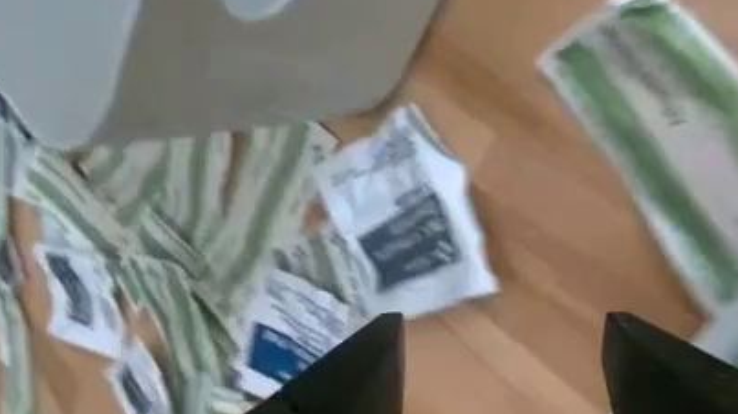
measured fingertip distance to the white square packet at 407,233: 6.7 centimeters.
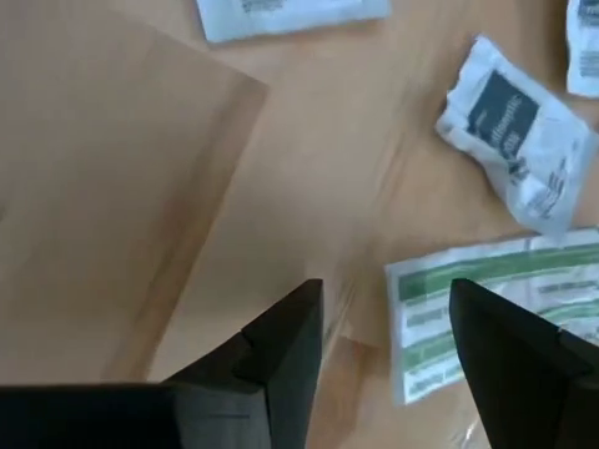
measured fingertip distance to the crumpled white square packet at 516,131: 6.6 centimeters.
